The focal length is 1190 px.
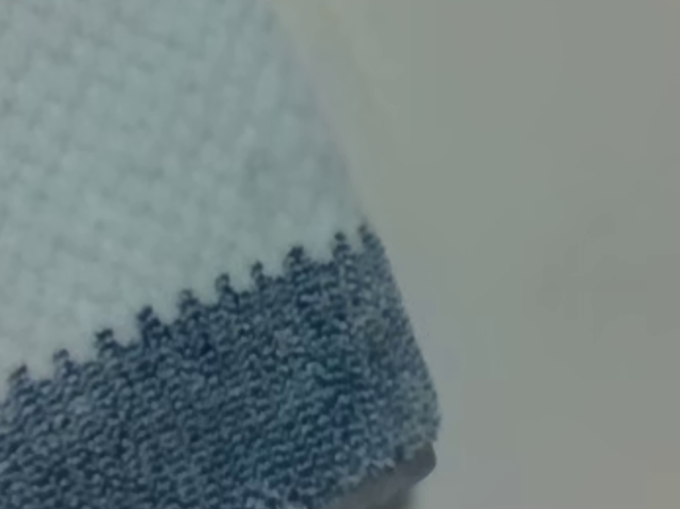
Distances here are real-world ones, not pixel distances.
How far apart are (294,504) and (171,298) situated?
0.05m

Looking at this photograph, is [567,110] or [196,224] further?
[567,110]

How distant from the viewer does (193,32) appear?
0.763 feet

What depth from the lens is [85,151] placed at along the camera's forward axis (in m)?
0.22

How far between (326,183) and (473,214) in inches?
2.24

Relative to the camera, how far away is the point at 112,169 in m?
0.23

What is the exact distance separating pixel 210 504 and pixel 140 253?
50 millimetres

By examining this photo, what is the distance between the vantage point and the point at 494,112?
28.9cm

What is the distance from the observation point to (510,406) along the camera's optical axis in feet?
0.94

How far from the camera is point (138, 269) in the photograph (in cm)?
22.5

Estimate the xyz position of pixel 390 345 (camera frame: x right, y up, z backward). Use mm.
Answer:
(10, -19, -246)

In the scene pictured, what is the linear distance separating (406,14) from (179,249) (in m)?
0.09

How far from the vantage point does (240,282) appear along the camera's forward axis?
0.23 m

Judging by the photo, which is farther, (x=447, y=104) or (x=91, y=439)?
(x=447, y=104)

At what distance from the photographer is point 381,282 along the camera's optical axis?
247mm

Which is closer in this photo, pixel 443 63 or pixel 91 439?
pixel 91 439

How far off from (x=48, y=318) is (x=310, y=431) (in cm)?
5.7

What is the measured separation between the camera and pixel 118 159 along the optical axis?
8.86 inches

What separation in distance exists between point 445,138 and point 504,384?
60mm

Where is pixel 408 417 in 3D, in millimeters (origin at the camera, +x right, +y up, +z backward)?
(14, -33, -246)

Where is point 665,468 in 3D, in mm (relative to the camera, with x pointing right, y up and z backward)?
(80, -53, -303)
